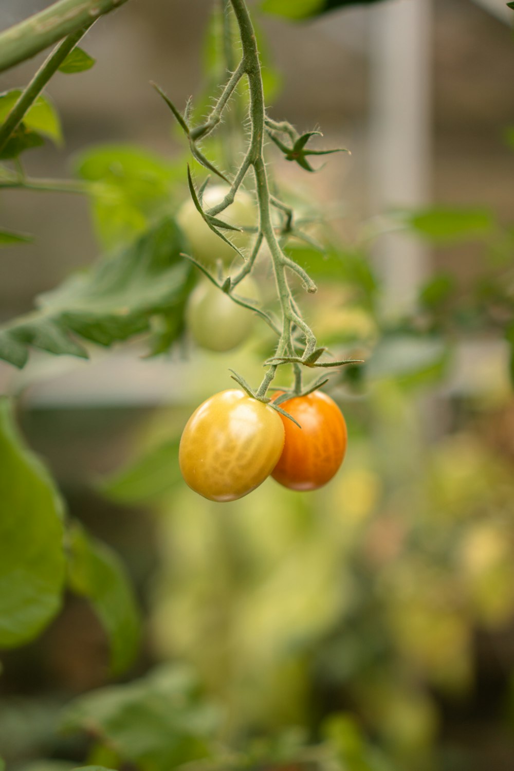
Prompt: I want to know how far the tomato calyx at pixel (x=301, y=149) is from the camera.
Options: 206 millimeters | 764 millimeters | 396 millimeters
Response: 206 millimeters

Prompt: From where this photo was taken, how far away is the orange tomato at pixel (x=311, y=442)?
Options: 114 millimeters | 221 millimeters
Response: 221 millimeters

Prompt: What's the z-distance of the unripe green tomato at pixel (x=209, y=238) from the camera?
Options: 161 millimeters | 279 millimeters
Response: 279 millimeters

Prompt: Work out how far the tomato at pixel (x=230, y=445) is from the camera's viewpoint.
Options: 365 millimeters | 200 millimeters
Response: 200 millimeters

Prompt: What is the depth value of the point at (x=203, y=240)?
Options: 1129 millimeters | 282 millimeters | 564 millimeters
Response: 282 millimeters

